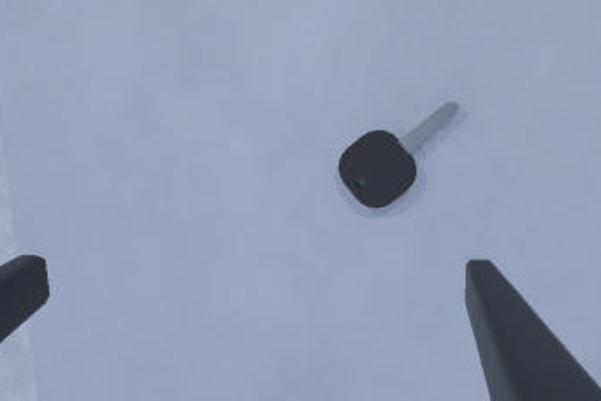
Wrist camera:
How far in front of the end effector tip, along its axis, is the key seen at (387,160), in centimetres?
9.4 centimetres.
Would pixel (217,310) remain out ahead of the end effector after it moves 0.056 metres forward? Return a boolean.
True
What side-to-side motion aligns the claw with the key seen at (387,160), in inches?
1.3 inches right.
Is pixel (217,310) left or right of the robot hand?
Left.
